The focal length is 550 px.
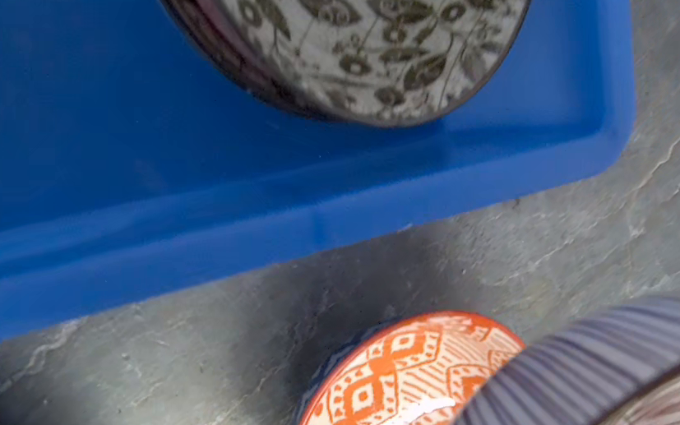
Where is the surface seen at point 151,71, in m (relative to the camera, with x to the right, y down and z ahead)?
(-0.067, -0.046, 0.213)

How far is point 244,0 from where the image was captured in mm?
168

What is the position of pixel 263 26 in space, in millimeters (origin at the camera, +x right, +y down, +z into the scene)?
(-21, -49, 170)

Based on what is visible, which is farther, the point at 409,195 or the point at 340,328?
the point at 340,328

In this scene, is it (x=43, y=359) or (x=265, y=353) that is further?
(x=265, y=353)

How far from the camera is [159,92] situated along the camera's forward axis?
0.701ft

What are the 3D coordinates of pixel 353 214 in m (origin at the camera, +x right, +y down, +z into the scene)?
(0.004, 0.001, 0.142)

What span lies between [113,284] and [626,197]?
0.274 m

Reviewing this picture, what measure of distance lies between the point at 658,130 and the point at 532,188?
0.625 feet

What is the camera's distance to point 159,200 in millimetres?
215

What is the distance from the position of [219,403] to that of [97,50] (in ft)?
0.439

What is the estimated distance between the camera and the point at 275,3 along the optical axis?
178mm

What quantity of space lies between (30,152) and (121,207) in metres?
0.032

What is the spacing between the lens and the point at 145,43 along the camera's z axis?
0.694 ft

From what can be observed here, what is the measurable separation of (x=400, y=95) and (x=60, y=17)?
0.122 metres

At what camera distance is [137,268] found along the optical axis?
12.6cm

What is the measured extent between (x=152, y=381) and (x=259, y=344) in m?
0.044

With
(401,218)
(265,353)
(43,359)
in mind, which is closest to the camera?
(401,218)

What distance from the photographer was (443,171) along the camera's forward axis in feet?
0.501

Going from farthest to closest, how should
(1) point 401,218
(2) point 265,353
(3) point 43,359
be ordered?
(2) point 265,353 → (3) point 43,359 → (1) point 401,218

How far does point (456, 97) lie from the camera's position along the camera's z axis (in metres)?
0.163

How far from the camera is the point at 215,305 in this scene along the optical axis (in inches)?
9.03

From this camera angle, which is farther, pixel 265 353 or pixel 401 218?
pixel 265 353
